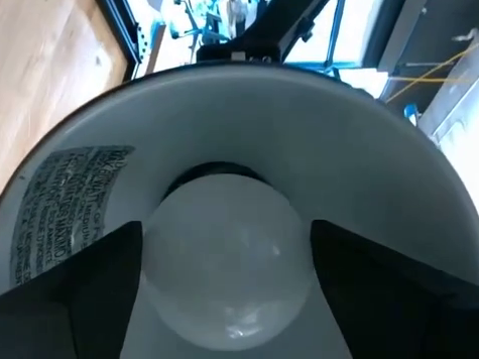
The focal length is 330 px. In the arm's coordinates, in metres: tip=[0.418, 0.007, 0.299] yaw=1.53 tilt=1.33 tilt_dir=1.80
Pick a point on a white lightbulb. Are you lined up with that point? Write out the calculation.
White lightbulb: at (229, 247)
Where the gripper would land if it went straight down: (230, 236)
Error right in the picture ≈ -0.004 m
Error up in the picture ≈ -0.002 m
Picture right, in the arm's axes = (cos(yaw), sin(yaw)) = (cos(1.53), sin(1.53)) = (0.041, 0.999)
Picture up, in the arm's axes = (-sin(yaw), cos(yaw)) = (-0.999, 0.041)
Move = error right × picture right + error up × picture up = -0.004 × (0.041, 0.999) + (-0.002) × (-0.999, 0.041) = (0.002, -0.004) m
Target = tip + move = (0.418, 0.007) + (0.002, -0.004) = (0.420, 0.003) m
Length of the move = √(0.002² + (-0.004)²) = 0.004 m
Lined up (within 0.02 m)? 0.004 < 0.02, so yes
